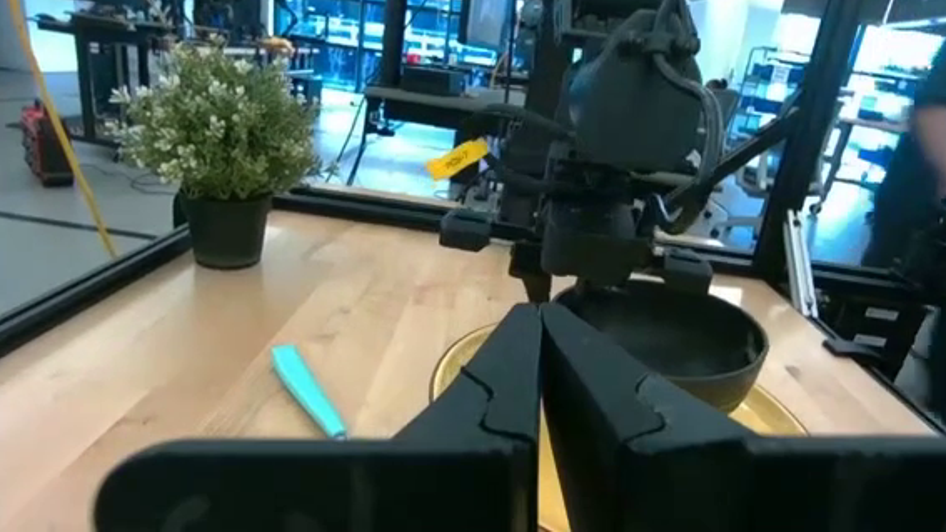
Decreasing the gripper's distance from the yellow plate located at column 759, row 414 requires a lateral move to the right.
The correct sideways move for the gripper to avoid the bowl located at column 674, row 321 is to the left.
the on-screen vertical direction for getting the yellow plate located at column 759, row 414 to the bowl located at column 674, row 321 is up
